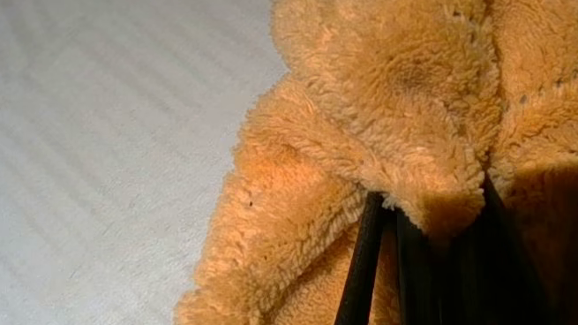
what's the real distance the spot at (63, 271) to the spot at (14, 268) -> 1.6 centimetres
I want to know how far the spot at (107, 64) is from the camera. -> 18.8 centimetres
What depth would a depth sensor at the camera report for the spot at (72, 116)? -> 18.6 centimetres
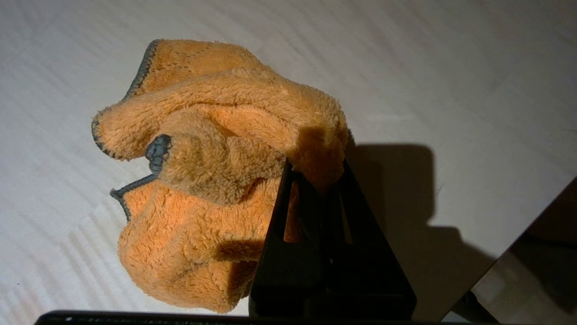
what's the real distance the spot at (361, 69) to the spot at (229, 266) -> 15.6 centimetres
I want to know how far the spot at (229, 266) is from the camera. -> 12.3 centimetres
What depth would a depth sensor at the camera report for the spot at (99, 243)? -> 19.5 centimetres
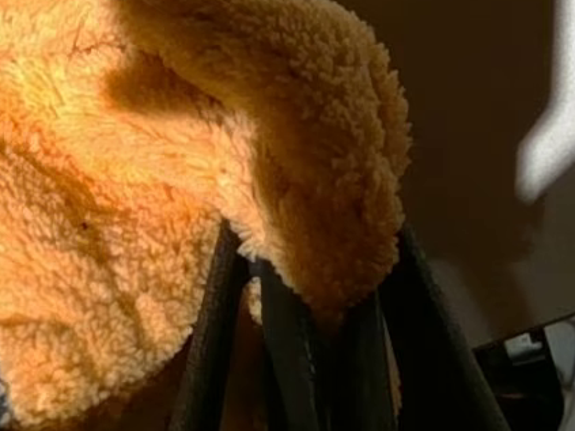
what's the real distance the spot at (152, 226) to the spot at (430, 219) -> 8.1 centimetres
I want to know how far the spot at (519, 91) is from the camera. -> 18.4 centimetres
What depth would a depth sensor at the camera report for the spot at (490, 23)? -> 18.0 centimetres
